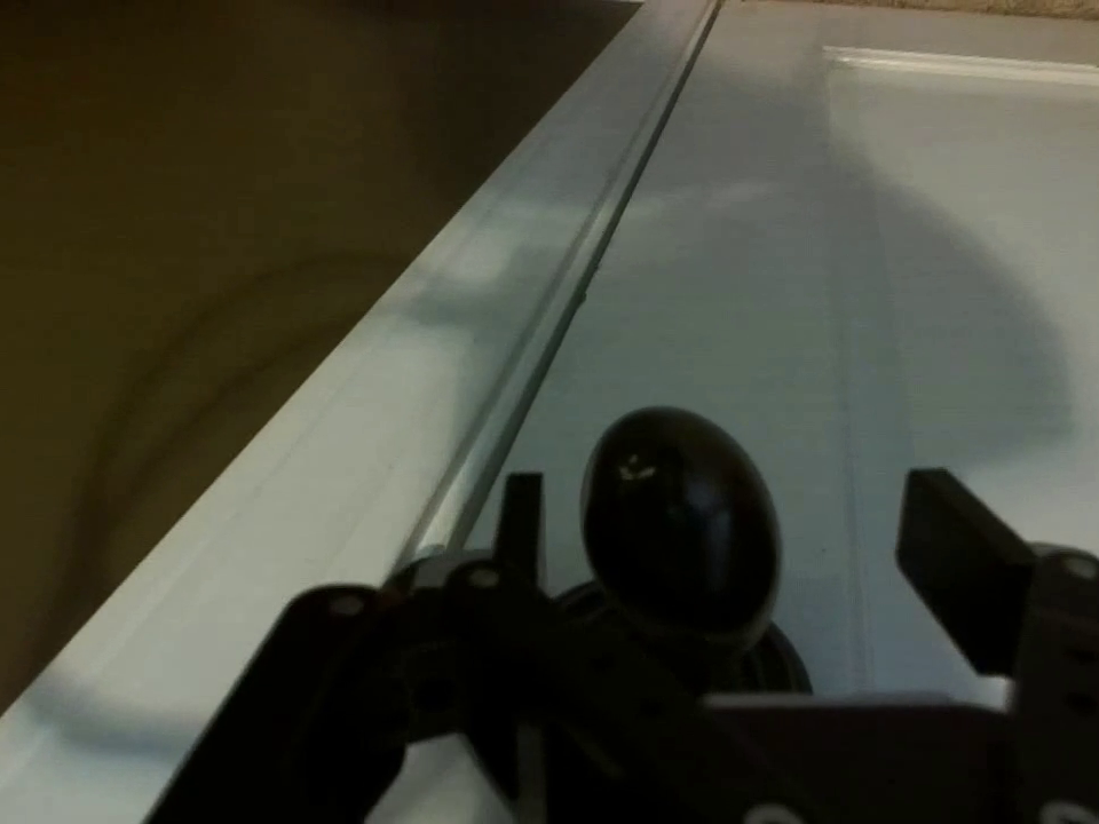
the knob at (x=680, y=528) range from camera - 15 cm
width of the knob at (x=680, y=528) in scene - 4 cm
